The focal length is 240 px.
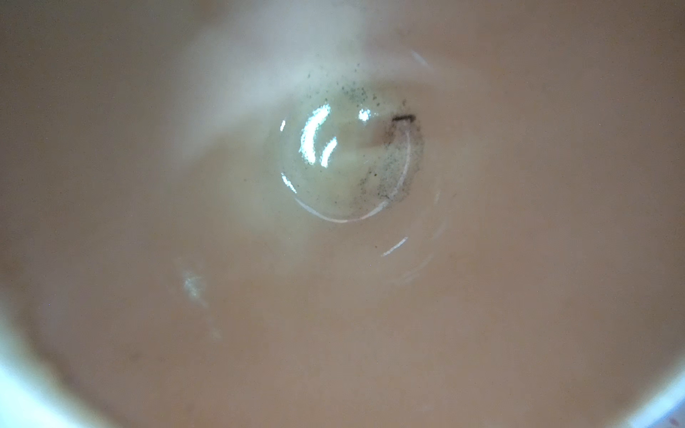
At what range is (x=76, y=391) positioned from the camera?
0.107ft

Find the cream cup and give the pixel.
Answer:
(222, 259)
